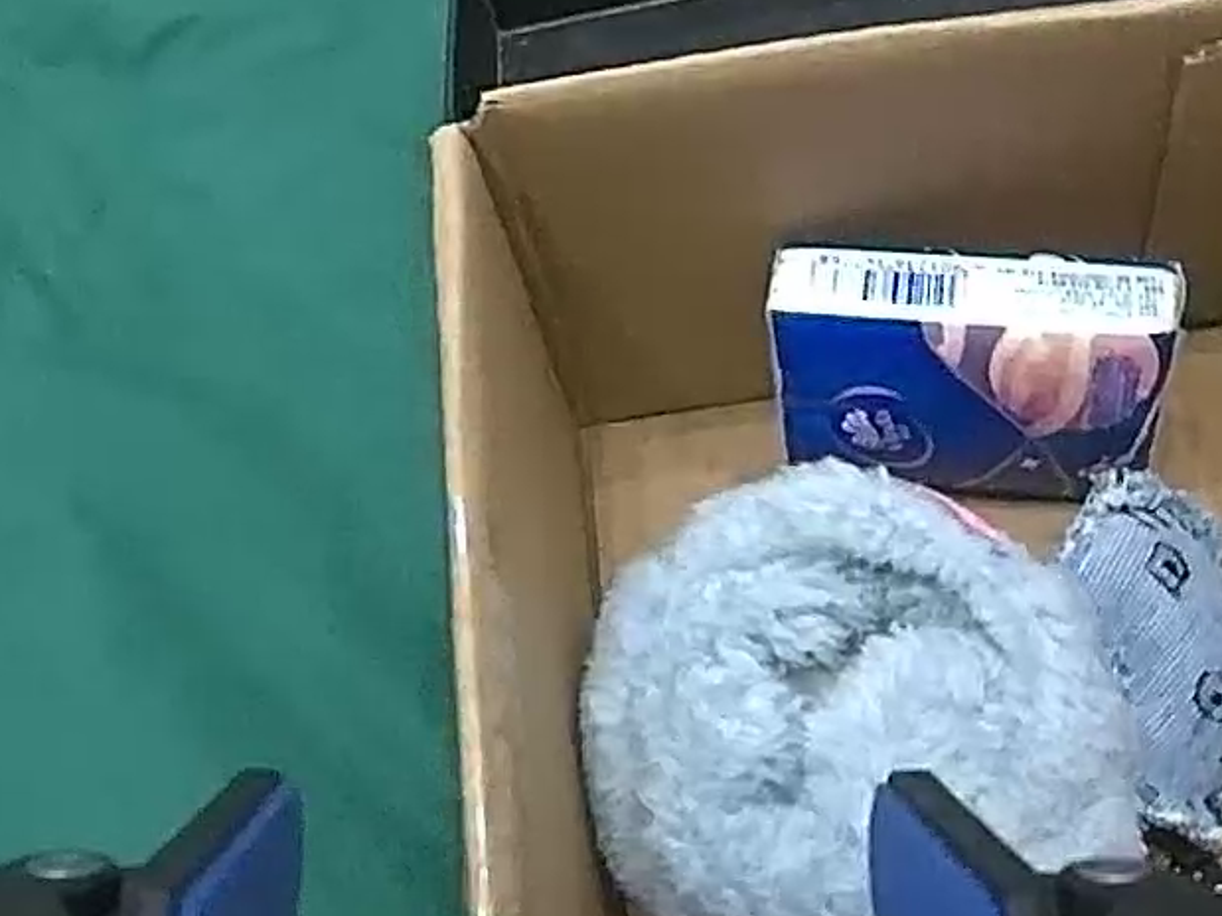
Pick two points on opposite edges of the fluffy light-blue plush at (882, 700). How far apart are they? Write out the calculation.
Real span ≈ 8.0 cm
Opposite edges: (613, 872), (1071, 580)
Span in the image = sqrt((1071 - 613)^2 + (872 - 580)^2) = 543 px
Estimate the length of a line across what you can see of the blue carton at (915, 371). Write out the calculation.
Real span ≈ 7.0 cm
Opposite edges: (775, 365), (1166, 382)
Span in the image = sqrt((1166 - 775)^2 + (382 - 365)^2) = 391 px
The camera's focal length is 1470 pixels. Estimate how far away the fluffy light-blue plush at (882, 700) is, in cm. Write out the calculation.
Distance = focal length * real span / span in the image = 1470 * 8.0 / 543 = 21.7 cm
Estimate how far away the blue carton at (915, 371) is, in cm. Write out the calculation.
Distance = focal length * real span / span in the image = 1470 * 7.0 / 391 = 26.3 cm
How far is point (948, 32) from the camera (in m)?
0.225
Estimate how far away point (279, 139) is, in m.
0.383
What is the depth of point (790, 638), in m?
0.215
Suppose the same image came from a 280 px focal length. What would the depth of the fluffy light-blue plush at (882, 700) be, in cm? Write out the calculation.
Distance = focal length * real span / span in the image = 280 * 8.0 / 543 = 4.1 cm
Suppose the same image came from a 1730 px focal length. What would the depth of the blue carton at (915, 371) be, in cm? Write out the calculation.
Distance = focal length * real span / span in the image = 1730 * 7.0 / 391 = 31.0 cm
